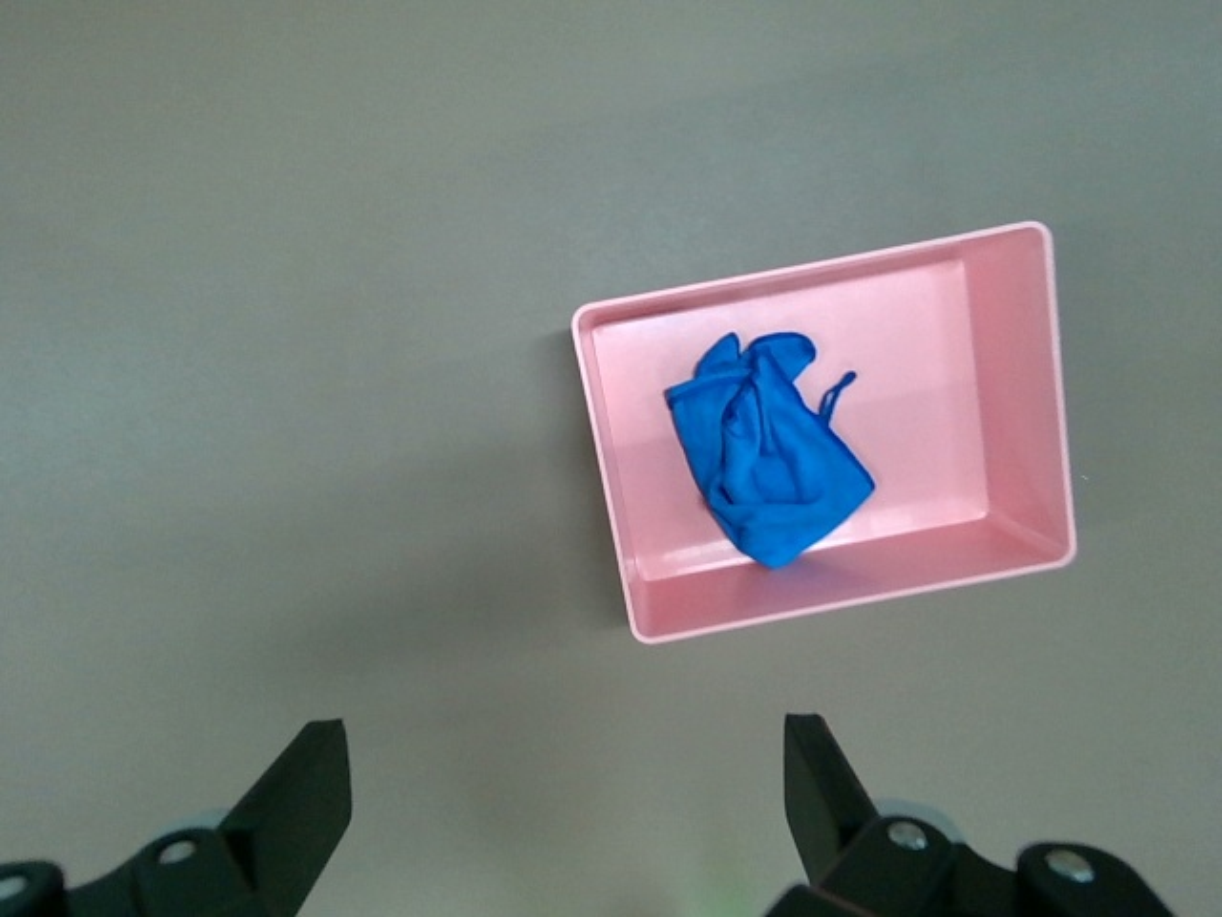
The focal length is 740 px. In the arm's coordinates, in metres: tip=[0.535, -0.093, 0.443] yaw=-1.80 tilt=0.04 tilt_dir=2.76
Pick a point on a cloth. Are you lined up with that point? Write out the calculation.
Cloth: pixel (778, 478)
Spot straight below the gripper: (598, 468)
Offset right in the picture ≈ 0.140 m
Offset up in the picture ≈ -0.022 m
Picture right, in the arm's axes = (cos(yaw), sin(yaw)) = (cos(-1.80), sin(-1.80)) = (-0.227, -0.974)
Picture up, in the arm's axes = (-sin(yaw), cos(yaw)) = (0.974, -0.227)
Move = offset right × picture right + offset up × picture up = 0.140 × (-0.227, -0.974) + (-0.022) × (0.974, -0.227) = (-0.053, -0.131) m
Target = tip + move = (0.535, -0.093) + (-0.053, -0.131) = (0.482, -0.224) m
Distance to move = √((-0.053)² + (-0.131)²) = 0.141 m
Lined up (within 0.02 m)? 0.141 ≥ 0.02, so no
